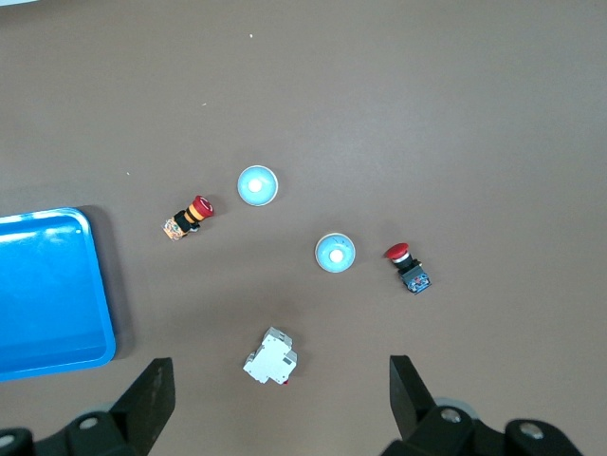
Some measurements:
Can you tell how far point <241, 133> is from the camera, in cm? Round it. Number only.
58

the depth at point <366, 315>, in cm? Round it. Number only.
61

How far is point <366, 315> from point <230, 130>, in cm? Round it. Number only.
37

please estimate depth for point <230, 130>
(in cm) Round it. Number only.
58

